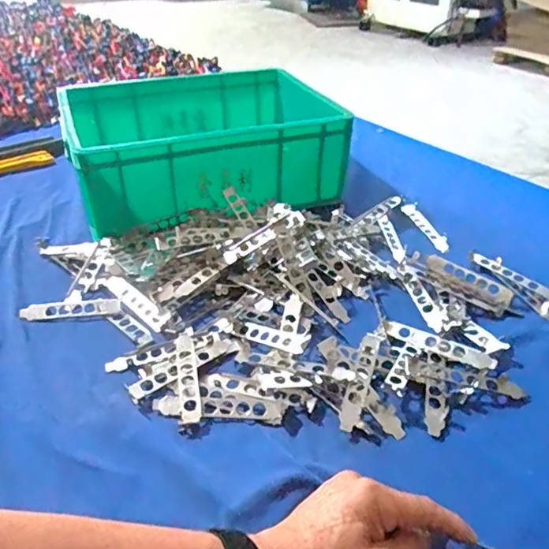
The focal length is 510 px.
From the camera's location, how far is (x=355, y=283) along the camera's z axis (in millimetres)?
652

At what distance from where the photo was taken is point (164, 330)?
1.901 feet

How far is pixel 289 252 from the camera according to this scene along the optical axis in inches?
24.99

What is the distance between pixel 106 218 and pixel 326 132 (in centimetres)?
34.6

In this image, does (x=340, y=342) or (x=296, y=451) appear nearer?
(x=296, y=451)

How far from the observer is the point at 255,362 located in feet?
1.743

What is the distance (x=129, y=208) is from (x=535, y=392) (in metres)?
0.560

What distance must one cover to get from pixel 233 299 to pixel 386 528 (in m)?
0.339

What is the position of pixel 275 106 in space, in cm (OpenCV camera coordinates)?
(0.2, -33.2, 101.3)

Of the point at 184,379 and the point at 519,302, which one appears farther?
the point at 519,302

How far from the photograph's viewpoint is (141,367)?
1.749 feet

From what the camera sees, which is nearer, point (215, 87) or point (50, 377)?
point (50, 377)

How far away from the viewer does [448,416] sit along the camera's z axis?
48.3 cm

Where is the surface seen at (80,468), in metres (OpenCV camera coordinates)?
(-0.166, 0.165, 0.439)

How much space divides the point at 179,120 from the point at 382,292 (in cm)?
56.0

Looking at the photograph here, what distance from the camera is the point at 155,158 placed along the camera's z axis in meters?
0.693

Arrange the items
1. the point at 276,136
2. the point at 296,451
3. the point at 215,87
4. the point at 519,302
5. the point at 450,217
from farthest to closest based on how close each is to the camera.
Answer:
the point at 215,87 > the point at 450,217 > the point at 276,136 > the point at 519,302 > the point at 296,451

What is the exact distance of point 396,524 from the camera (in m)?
0.338

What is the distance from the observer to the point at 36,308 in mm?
611

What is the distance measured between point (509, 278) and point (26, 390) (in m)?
0.579

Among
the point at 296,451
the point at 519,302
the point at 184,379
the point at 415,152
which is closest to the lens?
the point at 296,451

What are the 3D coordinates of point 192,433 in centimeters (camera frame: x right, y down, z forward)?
(-7.4, 14.3, 46.4)

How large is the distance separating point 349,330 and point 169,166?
33.7 centimetres
